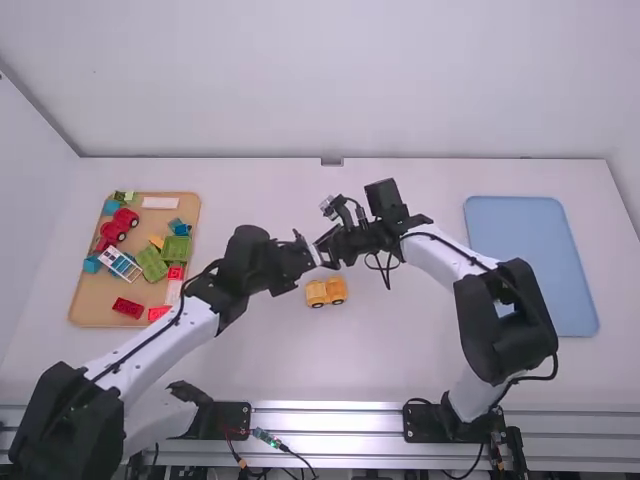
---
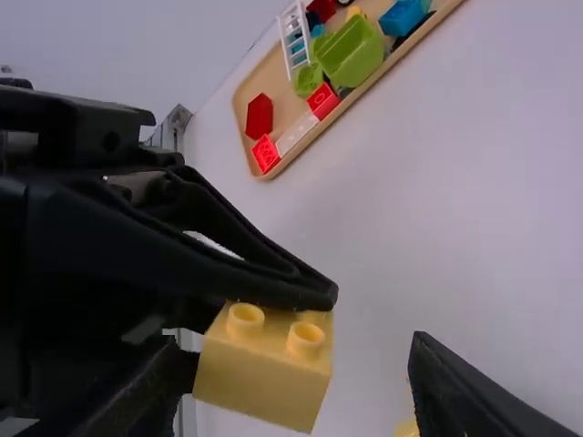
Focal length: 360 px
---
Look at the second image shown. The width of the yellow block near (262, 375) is 3.1 centimetres.
